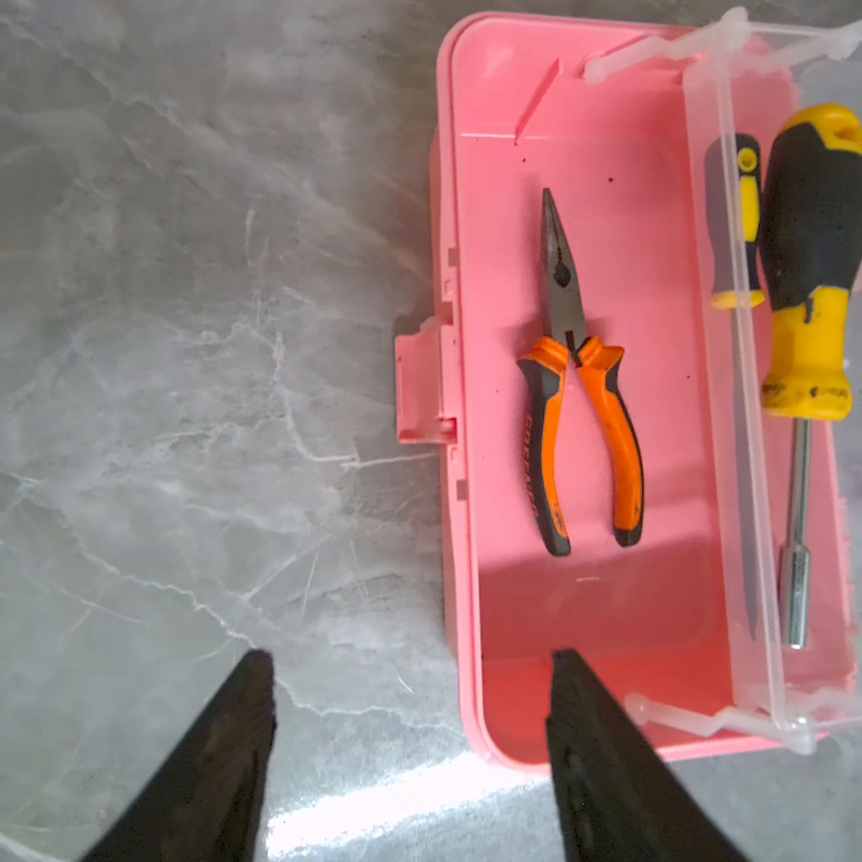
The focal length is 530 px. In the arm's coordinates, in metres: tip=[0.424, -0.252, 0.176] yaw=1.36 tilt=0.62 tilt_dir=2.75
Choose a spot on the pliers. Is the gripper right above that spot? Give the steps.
Pliers: at (564, 345)
Going straight down, the gripper lands at: (360, 549)
Error right in the picture ≈ 0.095 m
Error up in the picture ≈ 0.090 m
Picture right, in the arm's axes = (cos(yaw), sin(yaw)) = (cos(1.36), sin(1.36)) = (0.209, 0.978)
Picture up, in the arm's axes = (-sin(yaw), cos(yaw)) = (-0.978, 0.209)
Move = error right × picture right + error up × picture up = 0.095 × (0.209, 0.978) + 0.090 × (-0.978, 0.209) = (-0.068, 0.112) m
Target = tip + move = (0.424, -0.252) + (-0.068, 0.112) = (0.356, -0.140) m
Distance to move = √((-0.068)² + 0.112²) = 0.131 m
Lined up (within 0.02 m)? 0.131 ≥ 0.02, so no
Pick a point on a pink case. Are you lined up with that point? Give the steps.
Pink case: at (532, 131)
Going straight down, the gripper lands at: (360, 549)
Error right in the picture ≈ 0.087 m
Error up in the picture ≈ 0.200 m
Picture right, in the arm's axes = (cos(yaw), sin(yaw)) = (cos(1.36), sin(1.36)) = (0.209, 0.978)
Picture up, in the arm's axes = (-sin(yaw), cos(yaw)) = (-0.978, 0.209)
Move = error right × picture right + error up × picture up = 0.087 × (0.209, 0.978) + 0.200 × (-0.978, 0.209) = (-0.177, 0.127) m
Target = tip + move = (0.424, -0.252) + (-0.177, 0.127) = (0.247, -0.125) m
Distance to move = √((-0.177)² + 0.127²) = 0.218 m
Lined up (within 0.02 m)? 0.218 ≥ 0.02, so no
